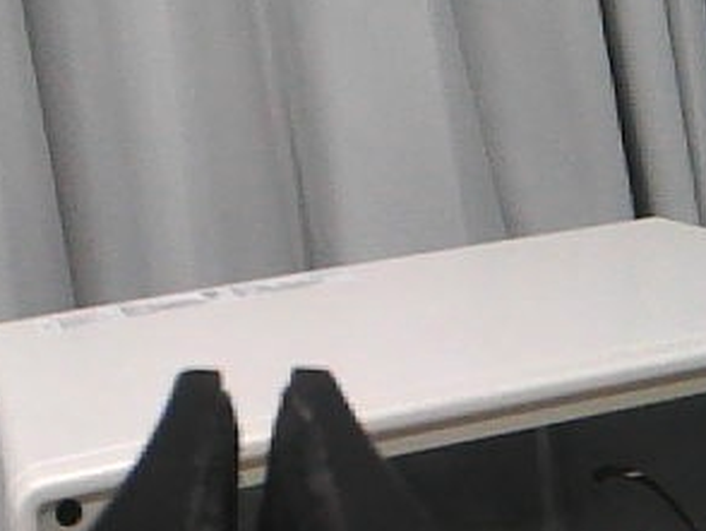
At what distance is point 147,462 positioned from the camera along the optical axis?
9.3 cm

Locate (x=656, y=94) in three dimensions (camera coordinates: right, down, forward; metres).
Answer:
(0.206, -0.117, 0.821)

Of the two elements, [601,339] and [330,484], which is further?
[601,339]

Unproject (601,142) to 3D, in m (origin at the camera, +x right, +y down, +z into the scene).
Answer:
(0.170, -0.085, 0.824)

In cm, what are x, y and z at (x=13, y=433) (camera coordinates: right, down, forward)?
(-11.1, 5.5, 39.0)

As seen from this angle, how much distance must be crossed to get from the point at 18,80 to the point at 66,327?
0.637ft

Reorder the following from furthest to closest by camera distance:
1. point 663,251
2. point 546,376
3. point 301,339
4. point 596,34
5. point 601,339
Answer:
point 596,34
point 663,251
point 301,339
point 601,339
point 546,376

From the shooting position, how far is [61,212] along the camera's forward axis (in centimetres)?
69.0

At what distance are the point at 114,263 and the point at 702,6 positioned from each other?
1.449 feet

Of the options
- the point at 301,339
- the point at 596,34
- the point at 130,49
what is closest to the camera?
the point at 301,339

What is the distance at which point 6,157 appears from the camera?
25.28 inches

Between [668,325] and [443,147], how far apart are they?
0.310m

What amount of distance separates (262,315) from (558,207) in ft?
1.221

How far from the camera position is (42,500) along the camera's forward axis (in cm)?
34.9

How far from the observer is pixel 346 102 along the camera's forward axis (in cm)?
73.4

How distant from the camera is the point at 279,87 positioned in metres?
0.738

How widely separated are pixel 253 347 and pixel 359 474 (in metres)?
0.373

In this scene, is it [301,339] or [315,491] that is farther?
[301,339]

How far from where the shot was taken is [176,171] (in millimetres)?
681

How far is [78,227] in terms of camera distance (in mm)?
701

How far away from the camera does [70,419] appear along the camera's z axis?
15.63 inches

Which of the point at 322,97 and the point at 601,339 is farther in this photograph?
the point at 322,97
